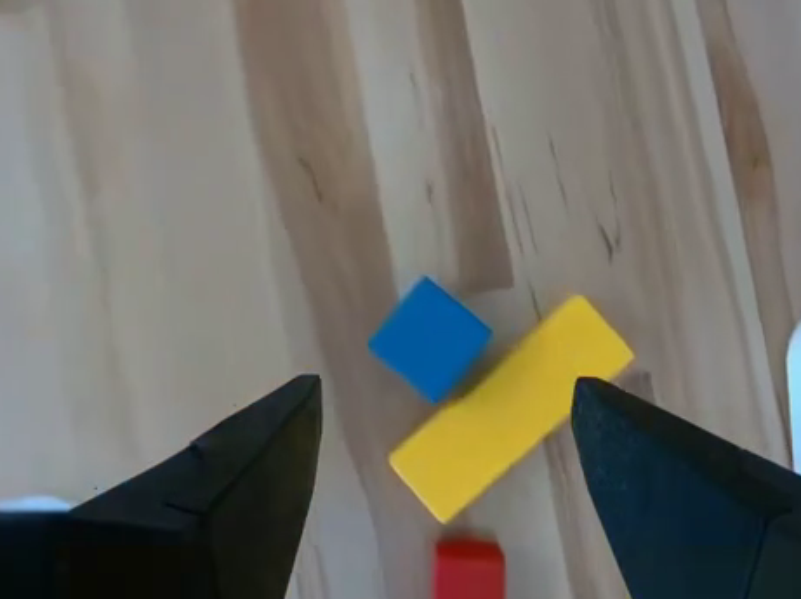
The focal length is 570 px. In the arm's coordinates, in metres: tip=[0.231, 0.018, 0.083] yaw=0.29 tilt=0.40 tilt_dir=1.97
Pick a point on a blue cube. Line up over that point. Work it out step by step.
Blue cube: at (430, 339)
Going straight down, the gripper lands at: (449, 376)
Gap right in the image ≈ -0.007 m
Gap up in the image ≈ 0.012 m
Image right, in the arm's axes = (cos(yaw), sin(yaw)) = (cos(0.29), sin(0.29)) = (0.958, 0.286)
Image up, in the arm's axes = (-sin(yaw), cos(yaw)) = (-0.286, 0.958)
Move = gap right · image right + gap up · image up = -0.007 · (0.958, 0.286) + 0.012 · (-0.286, 0.958) = (-0.010, 0.009) m
Goal = tip + move = (0.231, 0.018) + (-0.010, 0.009) = (0.221, 0.027) m
Distance to move = √((-0.010)² + 0.009²) = 0.013 m
Lined up to begin with (within 0.02 m)? 0.013 < 0.02, so yes
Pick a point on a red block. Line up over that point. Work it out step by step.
Red block: at (468, 572)
Going straight down, the gripper lands at: (449, 376)
Gap right in the image ≈ 0.007 m
Gap up in the image ≈ -0.071 m
Image right, in the arm's axes = (cos(yaw), sin(yaw)) = (cos(0.29), sin(0.29)) = (0.958, 0.286)
Image up, in the arm's axes = (-sin(yaw), cos(yaw)) = (-0.286, 0.958)
Move = gap right · image right + gap up · image up = 0.007 · (0.958, 0.286) + (-0.071) · (-0.286, 0.958) = (0.027, -0.066) m
Goal = tip + move = (0.231, 0.018) + (0.027, -0.066) = (0.258, -0.048) m
Distance to move = √(0.027² + (-0.066)²) = 0.071 m
Lined up to begin with (within 0.02 m)? 0.071 ≥ 0.02, so no
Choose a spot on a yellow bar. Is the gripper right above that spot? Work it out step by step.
Yellow bar: at (509, 407)
Going straight down, the gripper lands at: (449, 376)
Gap right in the image ≈ 0.021 m
Gap up in the image ≈ -0.011 m
Image right, in the arm's axes = (cos(yaw), sin(yaw)) = (cos(0.29), sin(0.29)) = (0.958, 0.286)
Image up, in the arm's axes = (-sin(yaw), cos(yaw)) = (-0.286, 0.958)
Move = gap right · image right + gap up · image up = 0.021 · (0.958, 0.286) + (-0.011) · (-0.286, 0.958) = (0.023, -0.005) m
Goal = tip + move = (0.231, 0.018) + (0.023, -0.005) = (0.254, 0.013) m
Distance to move = √(0.023² + (-0.005)²) = 0.024 m
Lined up (within 0.02 m)? 0.024 ≥ 0.02, so no
